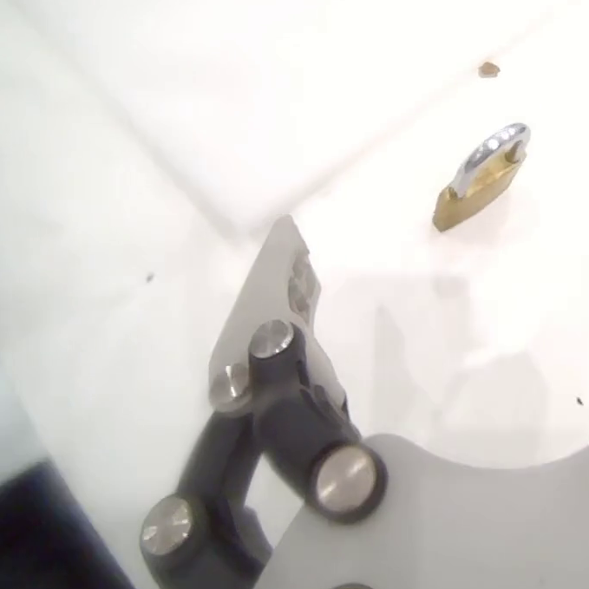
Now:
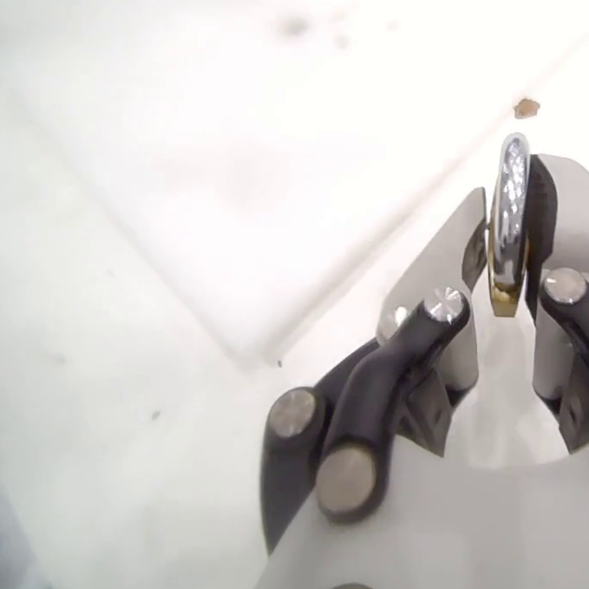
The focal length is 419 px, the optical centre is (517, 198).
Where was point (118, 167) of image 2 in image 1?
[114, 67]
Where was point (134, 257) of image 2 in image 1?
[130, 145]
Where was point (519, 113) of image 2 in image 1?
[482, 72]
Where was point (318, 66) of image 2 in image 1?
[309, 6]
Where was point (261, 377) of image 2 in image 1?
[249, 253]
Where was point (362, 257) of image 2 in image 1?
[342, 167]
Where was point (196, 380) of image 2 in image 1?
[188, 251]
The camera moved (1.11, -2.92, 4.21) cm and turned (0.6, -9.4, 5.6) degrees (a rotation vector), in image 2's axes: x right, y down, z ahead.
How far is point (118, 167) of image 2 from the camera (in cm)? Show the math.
Match in image 1: (114, 67)
Lens distortion: too large to triangulate
Depth: about 17.2 cm
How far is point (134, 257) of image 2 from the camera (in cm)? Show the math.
Match in image 1: (130, 145)
Lens distortion: too large to triangulate
Depth: about 15.7 cm
